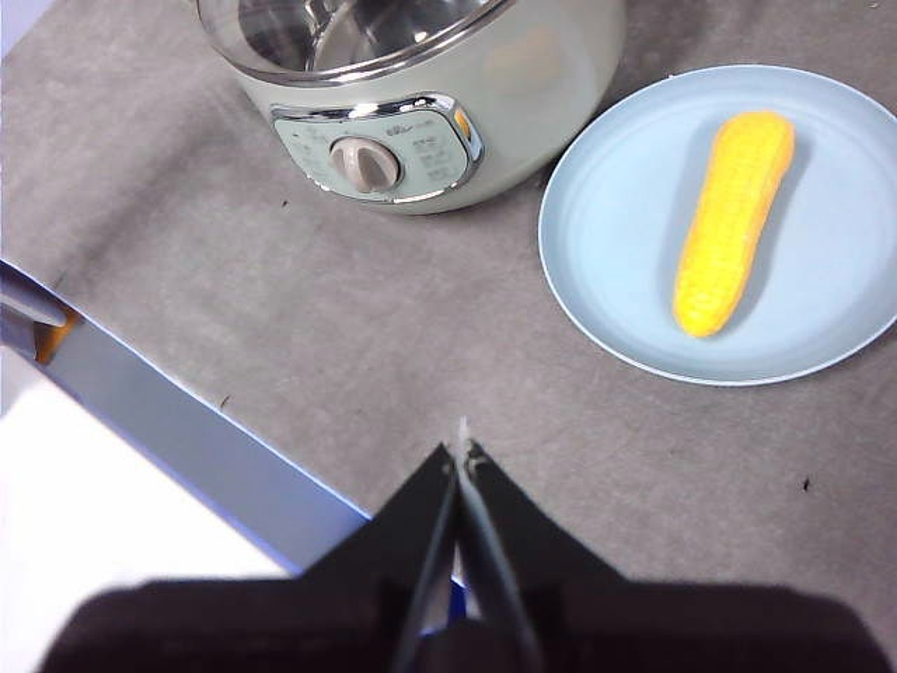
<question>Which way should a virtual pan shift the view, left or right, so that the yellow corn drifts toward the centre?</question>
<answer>right</answer>
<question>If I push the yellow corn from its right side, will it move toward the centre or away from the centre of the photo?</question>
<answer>toward the centre</answer>
